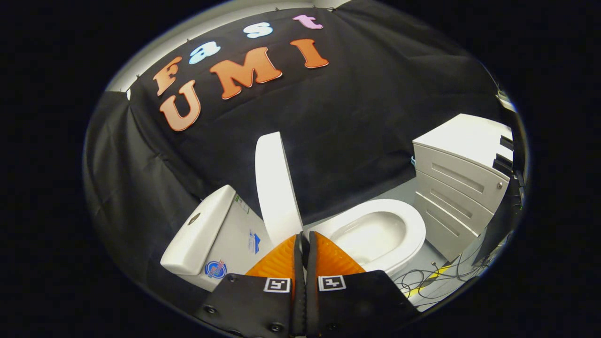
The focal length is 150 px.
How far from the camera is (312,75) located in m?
0.796

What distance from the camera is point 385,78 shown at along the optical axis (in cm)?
84.1

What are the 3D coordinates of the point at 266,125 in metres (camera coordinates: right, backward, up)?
(-0.231, -0.871, 0.350)

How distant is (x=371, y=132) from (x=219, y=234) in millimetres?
1118

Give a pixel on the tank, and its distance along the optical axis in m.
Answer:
[207,234], 0.242 m

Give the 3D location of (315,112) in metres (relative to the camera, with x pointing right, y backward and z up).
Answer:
(0.068, -0.897, 0.451)

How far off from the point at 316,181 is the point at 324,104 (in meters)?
0.610

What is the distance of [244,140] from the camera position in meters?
0.883

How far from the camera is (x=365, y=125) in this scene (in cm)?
98.2

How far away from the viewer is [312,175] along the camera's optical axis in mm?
1068

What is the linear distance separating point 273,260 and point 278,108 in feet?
3.055

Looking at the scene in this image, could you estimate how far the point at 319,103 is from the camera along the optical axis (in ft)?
2.878

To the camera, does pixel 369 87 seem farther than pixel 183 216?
Yes

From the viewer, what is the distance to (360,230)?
56.4 centimetres

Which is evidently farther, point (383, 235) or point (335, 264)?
point (383, 235)

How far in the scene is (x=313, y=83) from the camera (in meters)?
0.819

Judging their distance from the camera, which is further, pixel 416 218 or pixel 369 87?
pixel 369 87

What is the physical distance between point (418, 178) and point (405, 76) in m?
1.030
